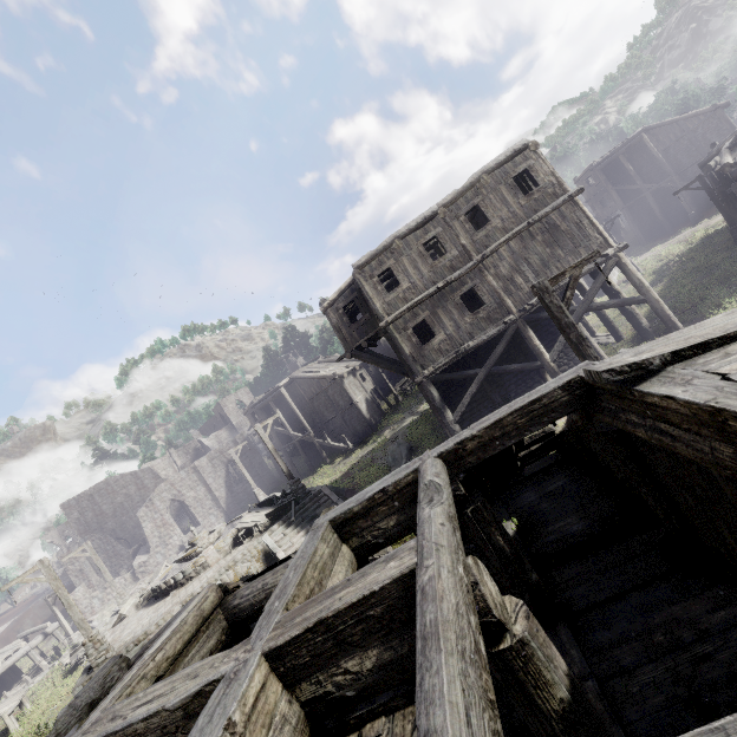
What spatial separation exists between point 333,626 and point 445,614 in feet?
4.56

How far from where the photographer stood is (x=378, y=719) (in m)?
5.91

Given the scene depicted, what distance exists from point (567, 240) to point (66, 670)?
122 ft

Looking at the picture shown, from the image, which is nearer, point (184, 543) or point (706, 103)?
point (184, 543)

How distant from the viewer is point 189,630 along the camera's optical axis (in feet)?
18.1

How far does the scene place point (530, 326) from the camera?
1786 cm

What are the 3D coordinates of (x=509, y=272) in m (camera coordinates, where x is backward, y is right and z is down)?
(-15.76, 5.85, -3.99)

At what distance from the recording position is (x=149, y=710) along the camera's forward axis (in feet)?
11.8

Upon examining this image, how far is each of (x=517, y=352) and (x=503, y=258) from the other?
4618mm

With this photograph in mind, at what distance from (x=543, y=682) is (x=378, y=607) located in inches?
54.0

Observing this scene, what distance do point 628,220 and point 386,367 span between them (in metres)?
38.7

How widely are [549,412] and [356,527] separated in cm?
327

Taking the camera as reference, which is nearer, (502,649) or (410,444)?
(502,649)

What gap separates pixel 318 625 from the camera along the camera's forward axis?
3.27 meters

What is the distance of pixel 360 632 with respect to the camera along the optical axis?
10.6ft

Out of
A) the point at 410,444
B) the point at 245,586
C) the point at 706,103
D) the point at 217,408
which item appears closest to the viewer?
the point at 245,586

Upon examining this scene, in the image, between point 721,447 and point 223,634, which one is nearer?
point 721,447

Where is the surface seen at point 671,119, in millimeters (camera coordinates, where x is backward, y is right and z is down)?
(-37939, 30094, -24702)

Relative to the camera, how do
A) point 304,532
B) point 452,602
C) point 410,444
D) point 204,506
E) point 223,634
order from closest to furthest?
point 452,602, point 223,634, point 304,532, point 410,444, point 204,506

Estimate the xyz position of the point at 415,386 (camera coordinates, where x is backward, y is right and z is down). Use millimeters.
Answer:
(-42390, 5212, 2059)

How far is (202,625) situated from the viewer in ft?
18.9

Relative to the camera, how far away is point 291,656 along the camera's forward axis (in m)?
3.32

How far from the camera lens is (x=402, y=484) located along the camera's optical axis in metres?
5.60
